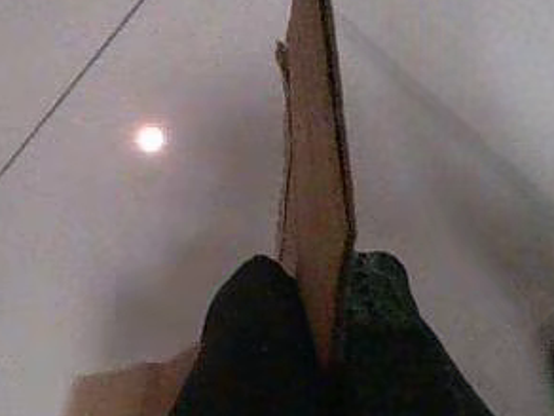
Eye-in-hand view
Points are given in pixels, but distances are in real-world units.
Give me the direct distance from the spot at x=40, y=75 to the spot at x=454, y=122. No need to be exact.
Answer:
40 centimeters
Farther one, the spot at x=101, y=225 or the spot at x=452, y=209?
Answer:
the spot at x=101, y=225
Tell me if the spot at x=40, y=75 is beyond 42 centimeters from the camera. Return a boolean.
Answer:
true
how far is the spot at x=452, y=209 from the spot at x=488, y=325 in real life
No need to be exact.
Answer:
10 centimeters
What's the camera's distance to the spot at x=120, y=299? No need to be exact.
Answer:
70 centimeters
What's the depth of the spot at x=488, y=325 in this frame? No need to be exact.
Answer:
61 centimeters
what is distance of the spot at x=454, y=122 to the camera
No need to be exact.
Answer:
63 centimeters
